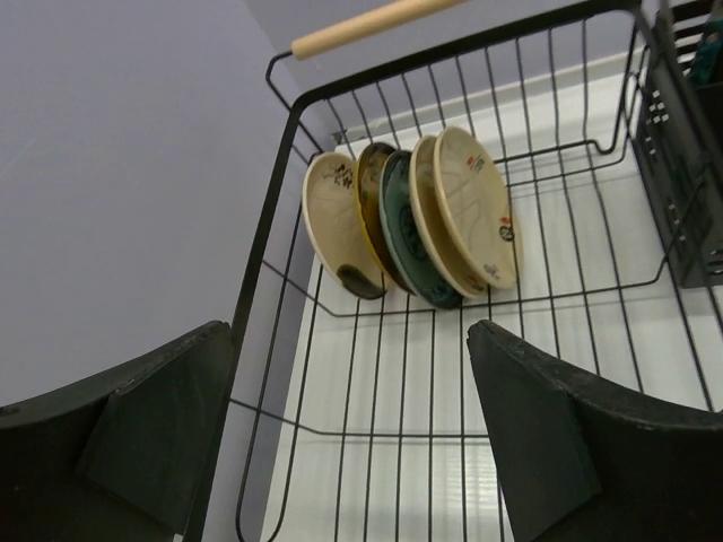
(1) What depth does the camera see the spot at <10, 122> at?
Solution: Around 27.8 cm
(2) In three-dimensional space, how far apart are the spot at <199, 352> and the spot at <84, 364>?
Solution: Around 23.9 cm
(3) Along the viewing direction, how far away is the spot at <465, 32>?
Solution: Around 52.2 cm
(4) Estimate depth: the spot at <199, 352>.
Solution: Around 12.2 cm
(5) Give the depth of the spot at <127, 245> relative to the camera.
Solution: Around 34.4 cm
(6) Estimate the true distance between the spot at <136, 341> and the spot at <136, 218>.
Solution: Around 9.8 cm
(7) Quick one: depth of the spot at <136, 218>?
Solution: Around 35.3 cm
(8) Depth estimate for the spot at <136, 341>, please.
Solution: Around 34.1 cm
